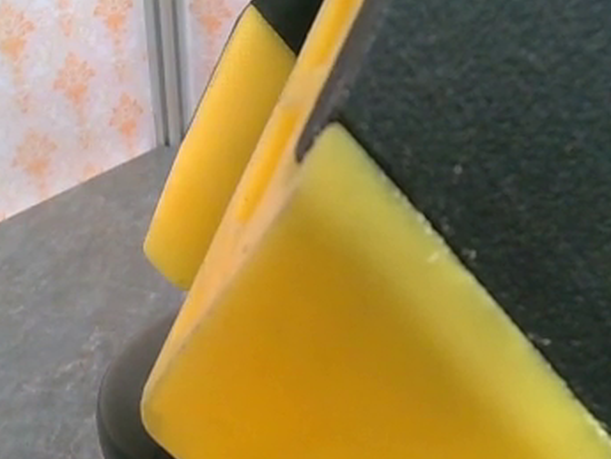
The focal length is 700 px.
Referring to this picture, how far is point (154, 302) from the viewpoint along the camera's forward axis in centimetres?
57.9

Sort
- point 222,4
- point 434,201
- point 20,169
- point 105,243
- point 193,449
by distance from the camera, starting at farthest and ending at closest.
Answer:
point 222,4 > point 20,169 > point 105,243 > point 193,449 > point 434,201

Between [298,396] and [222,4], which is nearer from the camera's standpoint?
[298,396]

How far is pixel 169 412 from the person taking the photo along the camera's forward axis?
6.1cm

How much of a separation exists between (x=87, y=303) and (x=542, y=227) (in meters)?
0.57

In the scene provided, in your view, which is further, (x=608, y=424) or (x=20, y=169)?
(x=20, y=169)

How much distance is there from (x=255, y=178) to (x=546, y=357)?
1.11 inches

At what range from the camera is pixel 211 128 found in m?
0.16

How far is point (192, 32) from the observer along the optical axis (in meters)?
0.86

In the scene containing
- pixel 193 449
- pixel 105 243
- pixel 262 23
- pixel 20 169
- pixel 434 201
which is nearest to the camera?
pixel 434 201

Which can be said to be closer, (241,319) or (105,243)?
(241,319)

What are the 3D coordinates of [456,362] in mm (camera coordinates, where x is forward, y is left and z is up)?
(44, -10, -9)

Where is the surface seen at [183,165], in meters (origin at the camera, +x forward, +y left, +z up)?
(0.159, 0.027, 0.014)

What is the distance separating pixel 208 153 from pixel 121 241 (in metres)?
0.53

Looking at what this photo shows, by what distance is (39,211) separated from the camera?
71.5 cm

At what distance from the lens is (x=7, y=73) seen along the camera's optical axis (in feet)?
2.31

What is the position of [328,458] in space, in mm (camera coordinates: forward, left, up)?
(56, -2, -19)

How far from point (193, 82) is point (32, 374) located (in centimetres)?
49.2

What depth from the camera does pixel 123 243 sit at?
2.179ft

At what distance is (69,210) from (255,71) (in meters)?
0.61

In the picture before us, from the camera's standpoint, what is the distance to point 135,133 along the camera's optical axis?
2.897ft

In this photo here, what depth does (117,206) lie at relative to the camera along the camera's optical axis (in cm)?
73.3
